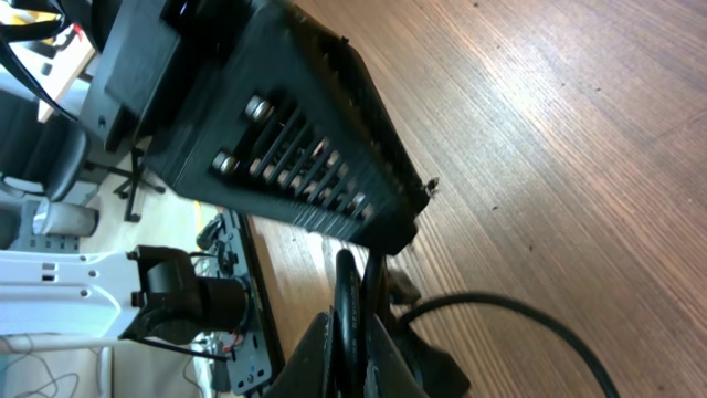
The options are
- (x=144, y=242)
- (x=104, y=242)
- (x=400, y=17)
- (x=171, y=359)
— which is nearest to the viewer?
(x=400, y=17)

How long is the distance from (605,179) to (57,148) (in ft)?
8.403

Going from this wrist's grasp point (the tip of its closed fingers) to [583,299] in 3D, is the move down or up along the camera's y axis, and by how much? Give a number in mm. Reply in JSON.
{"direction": "down", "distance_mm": 42}

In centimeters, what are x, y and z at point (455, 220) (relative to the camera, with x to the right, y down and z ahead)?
(10.1, 2.1, 34.3)

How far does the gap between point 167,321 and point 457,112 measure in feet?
1.153

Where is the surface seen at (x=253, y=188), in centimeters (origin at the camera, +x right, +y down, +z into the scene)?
(-3.1, -0.3, 11.4)

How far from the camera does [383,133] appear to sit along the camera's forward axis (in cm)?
14.6

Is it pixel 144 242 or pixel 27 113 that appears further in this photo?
pixel 144 242

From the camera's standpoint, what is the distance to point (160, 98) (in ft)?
0.338

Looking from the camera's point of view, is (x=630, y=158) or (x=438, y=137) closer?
(x=630, y=158)

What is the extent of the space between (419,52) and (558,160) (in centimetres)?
20.3

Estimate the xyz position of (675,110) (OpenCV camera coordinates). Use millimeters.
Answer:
(247, -67, 269)

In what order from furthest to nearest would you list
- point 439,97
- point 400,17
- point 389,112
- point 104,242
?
point 104,242, point 400,17, point 389,112, point 439,97

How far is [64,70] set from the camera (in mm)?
1656

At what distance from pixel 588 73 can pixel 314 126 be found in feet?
1.026

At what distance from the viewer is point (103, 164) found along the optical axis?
7.751ft

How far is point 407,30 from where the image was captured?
1.434ft

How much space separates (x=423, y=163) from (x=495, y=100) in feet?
0.303

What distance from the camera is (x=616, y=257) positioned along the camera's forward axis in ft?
0.873

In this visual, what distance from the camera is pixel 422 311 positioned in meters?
0.339

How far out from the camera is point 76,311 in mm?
283

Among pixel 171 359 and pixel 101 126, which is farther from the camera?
pixel 171 359

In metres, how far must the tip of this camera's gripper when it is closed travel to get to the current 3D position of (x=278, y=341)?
0.366

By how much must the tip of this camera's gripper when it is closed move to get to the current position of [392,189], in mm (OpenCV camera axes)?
(13, -37, 15)

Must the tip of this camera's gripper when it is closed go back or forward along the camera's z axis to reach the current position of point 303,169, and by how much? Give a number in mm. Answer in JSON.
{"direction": "forward", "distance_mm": 18}

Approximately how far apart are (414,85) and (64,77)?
189.5 cm

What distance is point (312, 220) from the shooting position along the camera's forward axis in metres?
0.117
